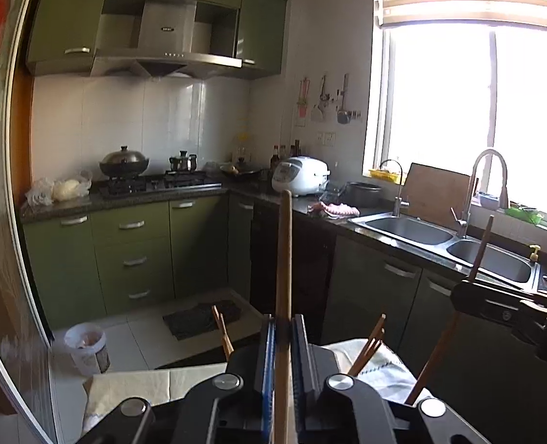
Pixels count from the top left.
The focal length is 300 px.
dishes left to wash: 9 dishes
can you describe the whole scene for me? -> it's a kitchen with green cabinets, a dark countertop and a bright window on the right. there's a gas stove with pots on it, a white rice cooker near the corner and a double sink under the window. in the foreground, dark gripper parts and some wooden sticks are seen near a light-coloured cloth or surface.
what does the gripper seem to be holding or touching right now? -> looks like an upright wooden stick
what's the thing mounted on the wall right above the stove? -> it's a metal range hood.
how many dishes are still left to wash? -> 9 dishes
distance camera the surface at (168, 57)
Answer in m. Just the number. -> 1.49
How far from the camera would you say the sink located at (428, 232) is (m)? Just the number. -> 1.21
